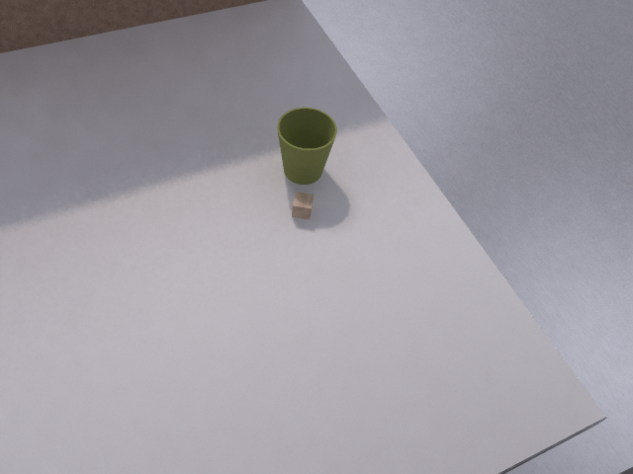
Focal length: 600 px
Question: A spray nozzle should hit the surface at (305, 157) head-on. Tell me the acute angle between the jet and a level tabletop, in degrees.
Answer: 8°.

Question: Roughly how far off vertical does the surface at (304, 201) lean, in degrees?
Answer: 89°.

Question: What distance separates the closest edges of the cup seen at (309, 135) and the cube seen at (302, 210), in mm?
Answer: 34 millimeters.

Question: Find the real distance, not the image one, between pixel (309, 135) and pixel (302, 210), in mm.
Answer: 134 millimeters.

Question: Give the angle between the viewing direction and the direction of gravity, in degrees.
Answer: 35°.

